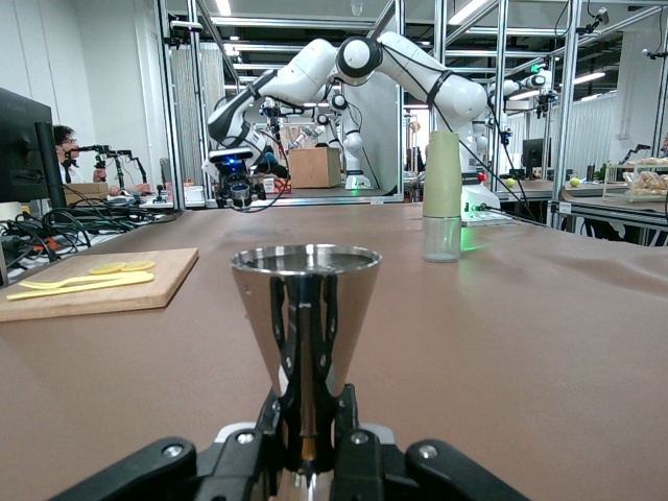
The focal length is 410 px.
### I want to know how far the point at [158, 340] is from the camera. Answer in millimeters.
roughly 427 millimetres

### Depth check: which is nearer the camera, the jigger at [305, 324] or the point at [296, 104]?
the jigger at [305, 324]

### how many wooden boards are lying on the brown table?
just one

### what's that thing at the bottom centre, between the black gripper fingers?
it's a shiny metal jigger with a cone-shaped cup on top.

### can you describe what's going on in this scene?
it looks like a robotics lab, with a white robot arm reaching over the far side of a big brown work surface. there are yellow utensils off to the left and a green and clear bottle-like object further back. metal frames, cables and more robot gear fill the background, and someone is sitting off to the left.

